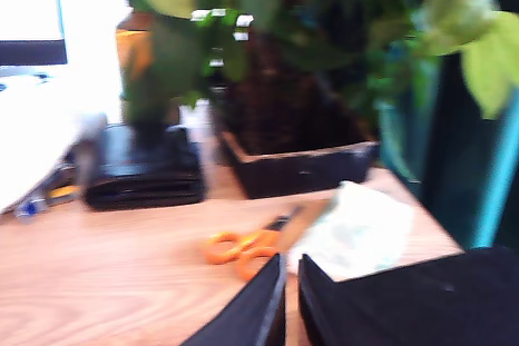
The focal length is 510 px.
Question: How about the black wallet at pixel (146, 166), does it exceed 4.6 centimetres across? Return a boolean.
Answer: true

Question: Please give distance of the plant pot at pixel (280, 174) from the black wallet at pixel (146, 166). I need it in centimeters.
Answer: 11.0

